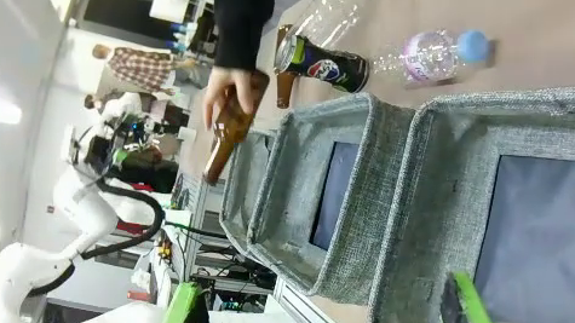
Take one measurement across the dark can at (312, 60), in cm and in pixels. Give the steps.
Physical span ≈ 13.8 cm
Edges: (279, 50), (367, 77)
Apparent span = √((367 - 279)² + (77 - 50)²) = 92 px
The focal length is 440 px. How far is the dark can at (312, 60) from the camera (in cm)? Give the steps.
Distance = focal length × physical span / apparent span = 440 × 13.8 / 92 = 66.0 cm
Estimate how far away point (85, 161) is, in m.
0.930
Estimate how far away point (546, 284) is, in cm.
30.3
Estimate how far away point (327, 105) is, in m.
0.550
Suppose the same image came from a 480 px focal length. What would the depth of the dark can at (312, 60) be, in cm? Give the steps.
Distance = focal length × physical span / apparent span = 480 × 13.8 / 92 = 72.0 cm
